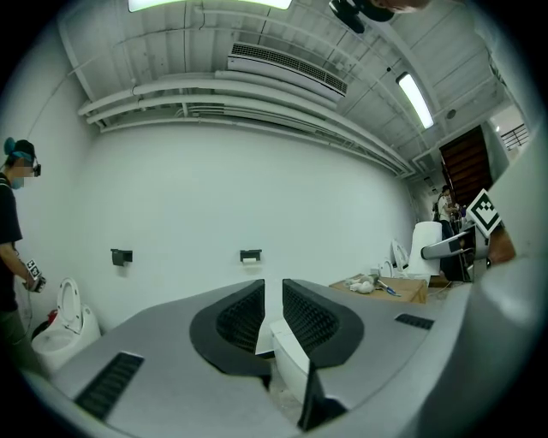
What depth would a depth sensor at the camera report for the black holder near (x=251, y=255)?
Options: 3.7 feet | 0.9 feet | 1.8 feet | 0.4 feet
3.7 feet
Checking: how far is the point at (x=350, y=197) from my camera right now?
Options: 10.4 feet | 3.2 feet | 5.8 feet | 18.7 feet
5.8 feet
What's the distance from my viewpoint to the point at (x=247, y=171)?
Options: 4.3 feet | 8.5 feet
4.3 feet
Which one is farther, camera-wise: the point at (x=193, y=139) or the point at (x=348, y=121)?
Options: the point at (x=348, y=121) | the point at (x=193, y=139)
the point at (x=348, y=121)
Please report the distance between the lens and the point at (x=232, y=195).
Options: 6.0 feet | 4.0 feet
4.0 feet
